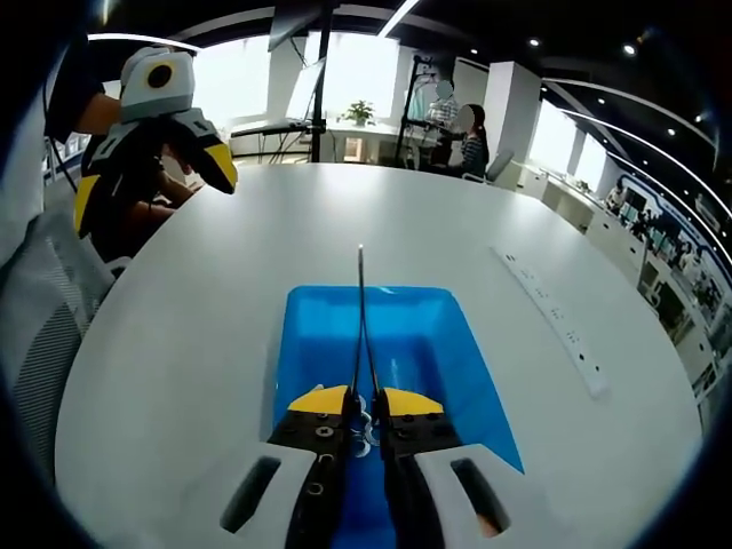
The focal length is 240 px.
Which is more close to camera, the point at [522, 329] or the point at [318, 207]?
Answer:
point at [522, 329]
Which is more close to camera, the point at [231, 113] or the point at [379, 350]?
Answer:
point at [379, 350]
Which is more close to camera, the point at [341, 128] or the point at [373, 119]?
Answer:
point at [341, 128]
